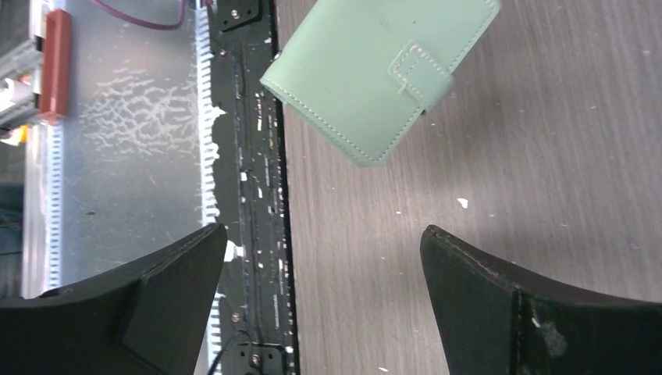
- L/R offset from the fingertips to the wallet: 1.9 cm to the right
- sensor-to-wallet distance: 16.5 cm
